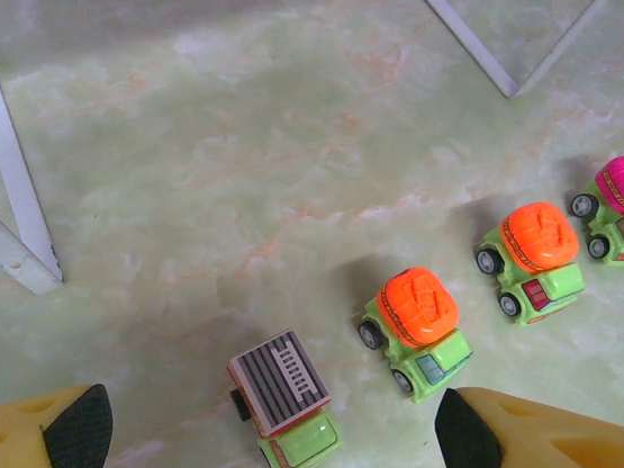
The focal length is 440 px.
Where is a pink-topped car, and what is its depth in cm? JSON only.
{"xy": [602, 204], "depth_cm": 22.5}
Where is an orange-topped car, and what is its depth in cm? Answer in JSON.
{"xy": [530, 251], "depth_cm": 19.1}
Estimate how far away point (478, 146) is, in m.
0.252
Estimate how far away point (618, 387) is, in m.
0.203
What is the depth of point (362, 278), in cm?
21.2
